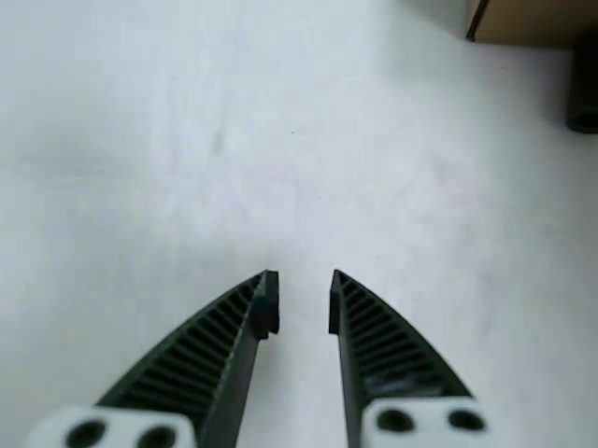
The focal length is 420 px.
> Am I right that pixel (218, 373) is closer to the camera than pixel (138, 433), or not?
No
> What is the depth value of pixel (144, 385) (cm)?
8.3 centimeters
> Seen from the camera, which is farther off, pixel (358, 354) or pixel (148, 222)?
Pixel (148, 222)
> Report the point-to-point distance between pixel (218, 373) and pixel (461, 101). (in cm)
14.6 centimeters
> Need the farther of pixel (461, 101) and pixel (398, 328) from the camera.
Pixel (461, 101)
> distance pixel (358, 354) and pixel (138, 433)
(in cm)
4.7 centimeters
